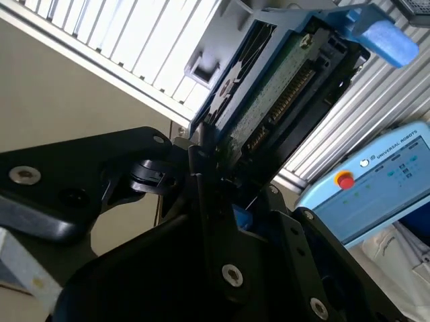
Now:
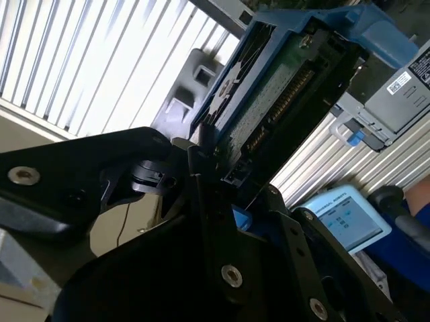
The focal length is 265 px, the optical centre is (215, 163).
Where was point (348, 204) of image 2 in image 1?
[415, 147]
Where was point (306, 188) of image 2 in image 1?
[364, 131]
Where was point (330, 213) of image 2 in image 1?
[393, 158]
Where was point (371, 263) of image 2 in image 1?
[412, 236]
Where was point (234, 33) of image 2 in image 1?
out of view
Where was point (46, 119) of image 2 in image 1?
[75, 38]
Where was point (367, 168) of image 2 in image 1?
out of view
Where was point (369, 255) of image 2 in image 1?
[409, 229]
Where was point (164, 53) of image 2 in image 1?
out of view
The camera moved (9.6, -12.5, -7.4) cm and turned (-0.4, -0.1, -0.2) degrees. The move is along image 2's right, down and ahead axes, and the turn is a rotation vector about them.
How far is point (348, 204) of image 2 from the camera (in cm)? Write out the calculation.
Match in image 1: (415, 147)
Lens distortion: small
Without the rotation = (415, 147) rotated by (0.4, 0.1, 0.2) degrees = (416, 146)
Disparity in x = 416 - 348 = 68 px
Pixels from centre = 416 - 215 = 201 px
Depth = (focal length · move right - pixels from centre · move ahead) / disparity = (265 · 9.6 - 201 · (-7.4)) / 68 = (2544 - (-1487.4)) / 68 = 4031.4 / 68 = 59.3 cm
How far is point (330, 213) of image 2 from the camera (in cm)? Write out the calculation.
Match in image 1: (393, 158)
Lens distortion: small
Without the rotation = (393, 158) rotated by (0.4, 0.1, 0.2) degrees = (394, 157)
Disparity in x = 394 - 330 = 64 px
Pixels from centre = 394 - 215 = 179 px
Depth = (focal length · move right - pixels from centre · move ahead) / disparity = (265 · 9.6 - 179 · (-7.4)) / 64 = (2544 - (-1324.6)) / 64 = 3868.6 / 64 = 60.4 cm
